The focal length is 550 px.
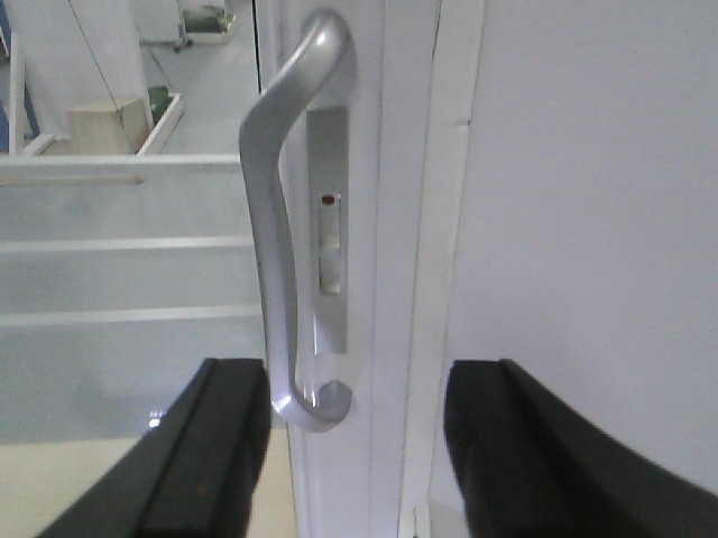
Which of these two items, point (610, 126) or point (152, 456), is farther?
point (610, 126)

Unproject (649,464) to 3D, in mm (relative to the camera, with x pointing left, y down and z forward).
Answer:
(-41, 30, 79)

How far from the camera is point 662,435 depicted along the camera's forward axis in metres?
0.547

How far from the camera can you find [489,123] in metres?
0.372

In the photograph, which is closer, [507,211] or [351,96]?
[351,96]

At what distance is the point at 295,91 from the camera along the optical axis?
1.021ft

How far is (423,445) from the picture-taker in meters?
0.540

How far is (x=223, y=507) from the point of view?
2.98 inches

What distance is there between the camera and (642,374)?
1.658 feet

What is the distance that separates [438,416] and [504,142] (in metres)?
0.259

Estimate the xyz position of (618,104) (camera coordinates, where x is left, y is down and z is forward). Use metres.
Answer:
(-0.171, -0.098, 0.371)

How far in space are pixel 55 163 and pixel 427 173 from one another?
0.251 m

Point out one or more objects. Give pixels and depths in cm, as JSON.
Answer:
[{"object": "white jamb strip", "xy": [453, 224], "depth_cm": 41.5}, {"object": "plain white wall", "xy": [595, 201], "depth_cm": 41.0}, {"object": "curved silver-grey handle", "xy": [269, 224], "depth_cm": 32.9}]

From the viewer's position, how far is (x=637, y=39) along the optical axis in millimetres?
338

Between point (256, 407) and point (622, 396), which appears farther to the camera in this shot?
point (622, 396)

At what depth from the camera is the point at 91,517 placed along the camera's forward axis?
0.071 metres

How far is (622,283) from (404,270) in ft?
0.581

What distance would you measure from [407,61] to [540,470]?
0.302 meters
